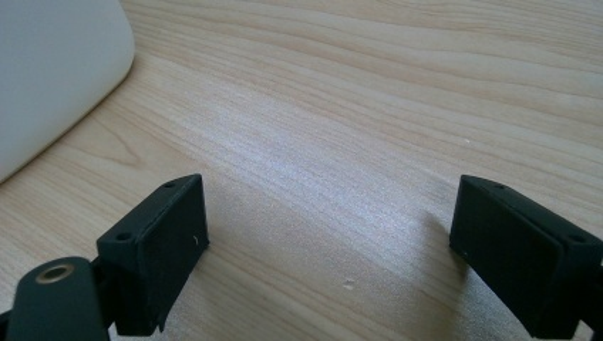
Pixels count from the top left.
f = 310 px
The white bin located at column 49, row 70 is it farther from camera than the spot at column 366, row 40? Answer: Nope.
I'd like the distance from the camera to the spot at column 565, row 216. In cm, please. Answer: 10.5 centimetres.
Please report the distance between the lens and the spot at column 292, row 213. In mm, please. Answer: 111 millimetres.
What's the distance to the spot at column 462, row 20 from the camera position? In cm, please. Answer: 15.5 centimetres.
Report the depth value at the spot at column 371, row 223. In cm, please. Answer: 10.8 centimetres.
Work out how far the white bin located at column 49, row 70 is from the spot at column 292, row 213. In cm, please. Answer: 11.1 centimetres.
